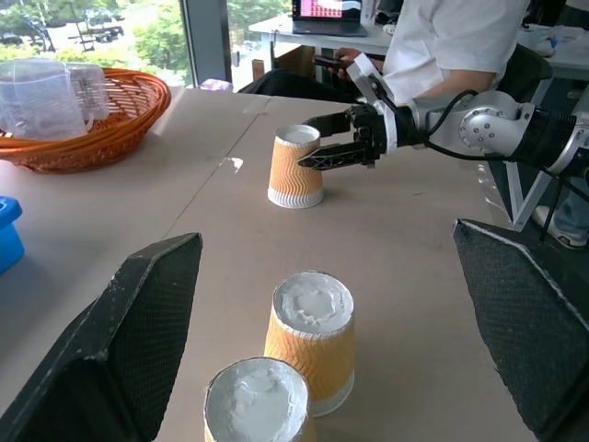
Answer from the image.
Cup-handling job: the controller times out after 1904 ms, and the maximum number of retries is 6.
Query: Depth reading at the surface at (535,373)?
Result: 0.068 meters
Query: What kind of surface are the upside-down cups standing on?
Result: They are standing on a plain greyish-brown tabletop.
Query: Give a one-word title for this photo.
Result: Robotics
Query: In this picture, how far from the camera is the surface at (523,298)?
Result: 0.071 meters
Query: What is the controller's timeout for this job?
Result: The controller's timeout is 1904 ms.
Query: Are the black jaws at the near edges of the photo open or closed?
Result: Open, spread wide apart
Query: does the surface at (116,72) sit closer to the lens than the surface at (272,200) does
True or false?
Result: False
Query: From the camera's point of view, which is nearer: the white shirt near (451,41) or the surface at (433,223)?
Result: The surface at (433,223)
